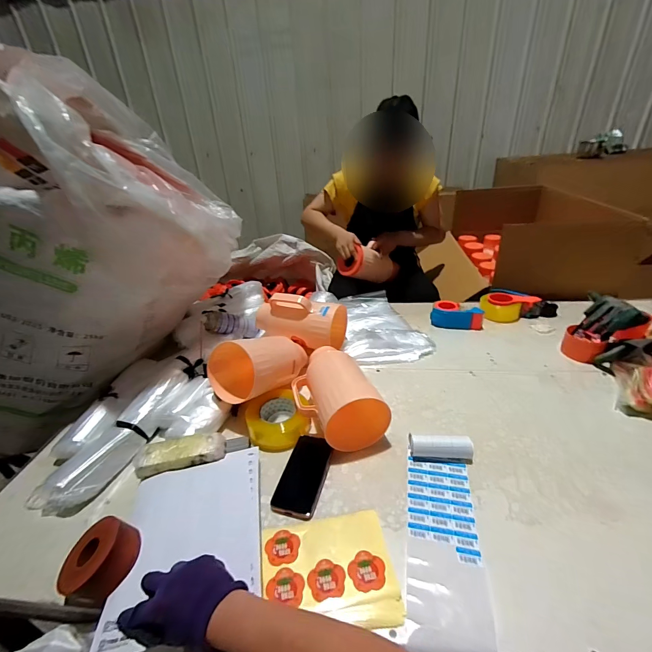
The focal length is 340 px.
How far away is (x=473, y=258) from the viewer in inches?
59.80

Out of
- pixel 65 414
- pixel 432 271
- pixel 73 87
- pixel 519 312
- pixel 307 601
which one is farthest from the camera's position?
pixel 432 271

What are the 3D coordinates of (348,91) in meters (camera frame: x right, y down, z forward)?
(0.161, -1.655, 2.424)

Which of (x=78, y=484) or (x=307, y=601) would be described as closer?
(x=307, y=601)

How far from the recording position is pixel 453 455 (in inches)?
25.31

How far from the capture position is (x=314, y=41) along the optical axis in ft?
7.564

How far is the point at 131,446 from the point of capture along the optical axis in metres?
0.690

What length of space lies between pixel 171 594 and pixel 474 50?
9.789 ft

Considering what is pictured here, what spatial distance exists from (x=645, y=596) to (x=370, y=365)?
615 millimetres

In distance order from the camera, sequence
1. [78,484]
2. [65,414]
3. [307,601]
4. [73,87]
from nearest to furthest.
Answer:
[307,601] < [78,484] < [73,87] < [65,414]

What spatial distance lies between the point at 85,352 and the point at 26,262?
0.230m

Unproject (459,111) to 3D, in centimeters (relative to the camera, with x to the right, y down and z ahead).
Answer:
(92.9, -149.1, 239.8)

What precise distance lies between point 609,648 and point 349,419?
1.428ft

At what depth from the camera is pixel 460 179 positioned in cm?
259.2

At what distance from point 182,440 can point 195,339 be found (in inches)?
13.89

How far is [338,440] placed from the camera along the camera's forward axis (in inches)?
25.35

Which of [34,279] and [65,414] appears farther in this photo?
[65,414]

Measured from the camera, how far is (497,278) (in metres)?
1.193

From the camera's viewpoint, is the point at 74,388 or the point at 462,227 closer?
the point at 74,388

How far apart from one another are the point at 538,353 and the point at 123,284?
41.68 inches

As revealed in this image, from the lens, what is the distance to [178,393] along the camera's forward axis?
2.588 feet

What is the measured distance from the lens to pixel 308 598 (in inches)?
18.22

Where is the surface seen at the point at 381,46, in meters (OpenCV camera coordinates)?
(0.363, -1.817, 2.237)
